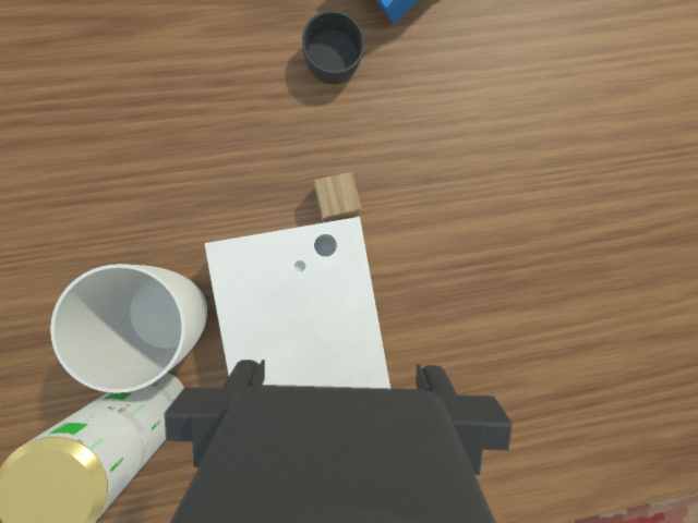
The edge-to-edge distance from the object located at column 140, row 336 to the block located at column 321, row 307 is 0.4 in.
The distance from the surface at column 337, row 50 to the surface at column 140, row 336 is 11.3 in.
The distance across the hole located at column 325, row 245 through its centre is 0.7 in.
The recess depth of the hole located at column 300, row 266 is 0.2 in.
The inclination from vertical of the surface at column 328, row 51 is 90 degrees.
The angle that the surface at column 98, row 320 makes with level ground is 84 degrees.
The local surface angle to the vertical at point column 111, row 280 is 4 degrees.
